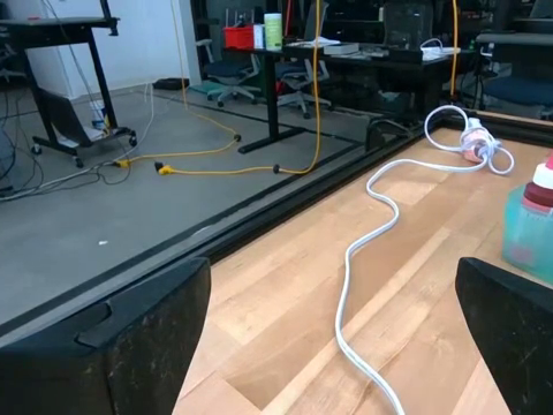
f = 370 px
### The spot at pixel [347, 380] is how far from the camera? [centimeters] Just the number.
25.6

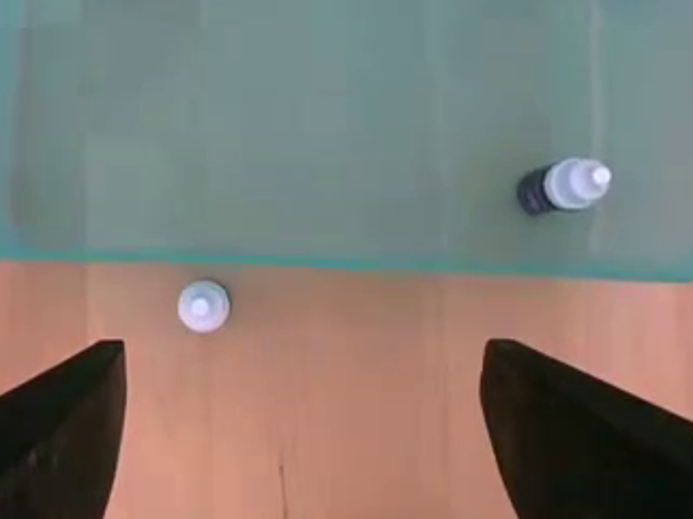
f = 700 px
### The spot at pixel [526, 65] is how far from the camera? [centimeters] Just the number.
29.7

